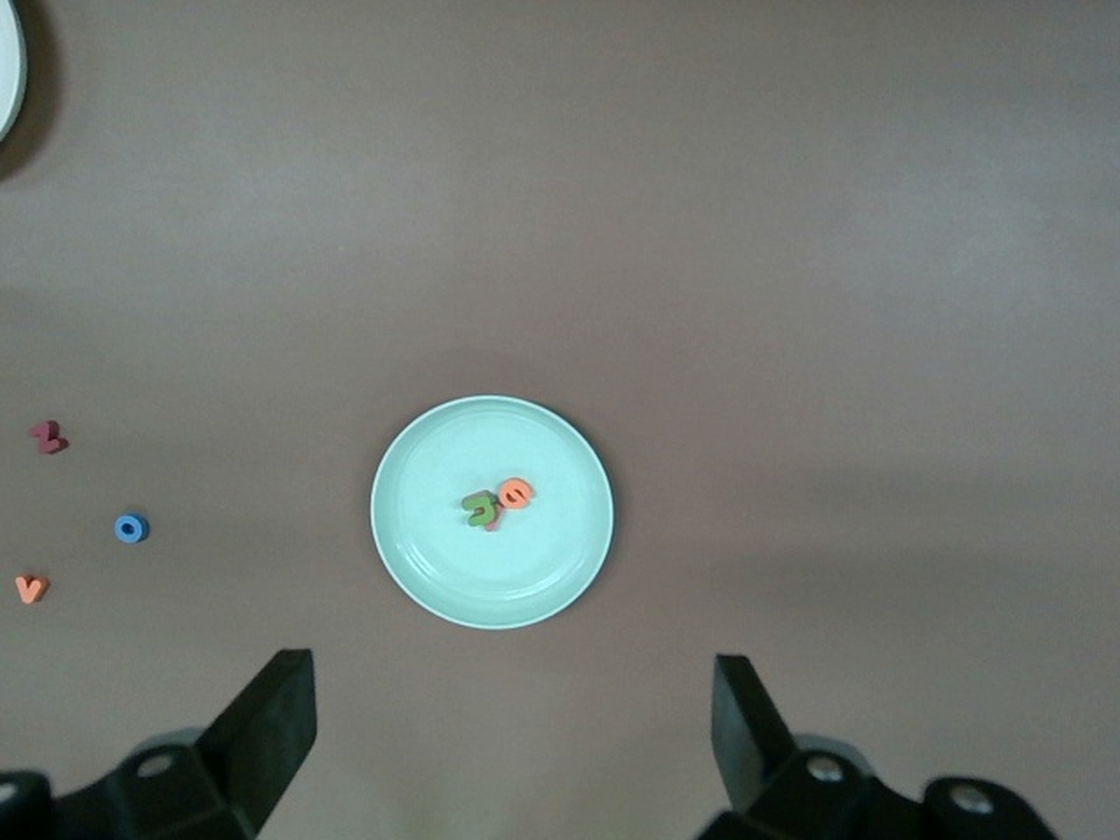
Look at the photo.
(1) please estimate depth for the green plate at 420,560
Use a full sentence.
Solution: The green plate at 420,560 has a depth from the camera of 58.0 centimeters.
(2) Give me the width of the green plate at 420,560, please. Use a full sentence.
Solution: Side to side, the width of the green plate at 420,560 is about 20.0 centimeters.
